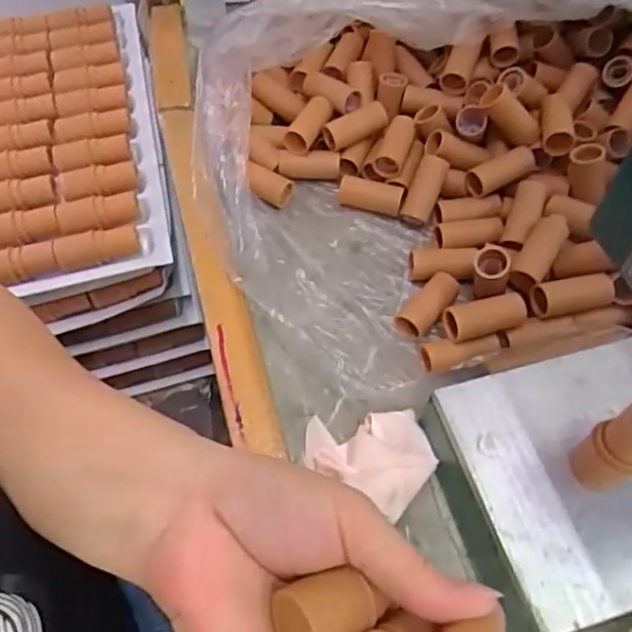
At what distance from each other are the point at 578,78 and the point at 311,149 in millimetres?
206

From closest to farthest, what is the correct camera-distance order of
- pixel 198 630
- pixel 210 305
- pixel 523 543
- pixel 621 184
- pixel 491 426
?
pixel 621 184
pixel 198 630
pixel 523 543
pixel 491 426
pixel 210 305

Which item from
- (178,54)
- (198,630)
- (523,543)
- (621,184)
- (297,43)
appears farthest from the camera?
(178,54)

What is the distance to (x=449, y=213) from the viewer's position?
0.424m

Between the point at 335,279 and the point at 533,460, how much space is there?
17.6 cm

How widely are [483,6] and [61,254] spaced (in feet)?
1.077

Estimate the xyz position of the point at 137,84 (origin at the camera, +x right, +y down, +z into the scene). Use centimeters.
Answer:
(-15.8, -20.4, 53.3)

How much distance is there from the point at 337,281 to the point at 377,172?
0.091 metres

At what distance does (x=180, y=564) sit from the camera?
0.199 metres

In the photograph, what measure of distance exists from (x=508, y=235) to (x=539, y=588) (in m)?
0.226

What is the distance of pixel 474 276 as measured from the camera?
1.333 feet

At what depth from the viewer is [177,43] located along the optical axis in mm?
531

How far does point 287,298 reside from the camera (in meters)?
0.399

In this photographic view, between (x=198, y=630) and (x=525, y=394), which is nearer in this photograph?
(x=198, y=630)

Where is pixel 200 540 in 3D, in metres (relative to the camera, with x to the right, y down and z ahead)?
(-0.039, 0.075, 0.201)

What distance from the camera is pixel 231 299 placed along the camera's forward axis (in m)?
0.377

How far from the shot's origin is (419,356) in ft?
1.245

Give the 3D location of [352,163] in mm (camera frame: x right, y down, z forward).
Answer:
(27, -114, 450)

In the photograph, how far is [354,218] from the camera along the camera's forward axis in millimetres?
439

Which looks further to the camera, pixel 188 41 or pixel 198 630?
pixel 188 41

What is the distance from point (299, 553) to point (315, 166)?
311 mm

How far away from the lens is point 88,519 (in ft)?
0.699

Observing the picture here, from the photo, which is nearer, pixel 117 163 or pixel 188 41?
pixel 117 163
